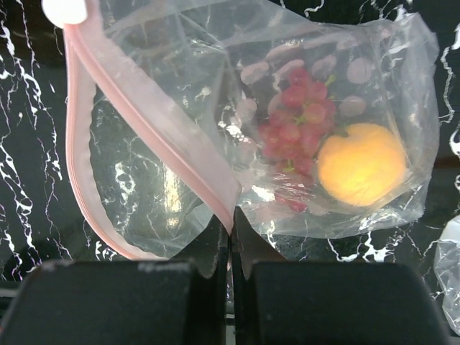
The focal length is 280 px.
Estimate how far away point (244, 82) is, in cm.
30.2
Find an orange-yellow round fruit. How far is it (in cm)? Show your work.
Position in the image: (361, 165)
Opposite edges: (325, 188), (396, 138)
Apparent size = sqrt((396 - 325)^2 + (188 - 138)^2) = 87 px
Physical size: about 9.0 cm
Distance = focal length * physical size / apparent size = 280 * 9.0 / 87 = 29.0 cm
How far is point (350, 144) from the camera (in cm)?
29.6
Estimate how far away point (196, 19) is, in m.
0.285
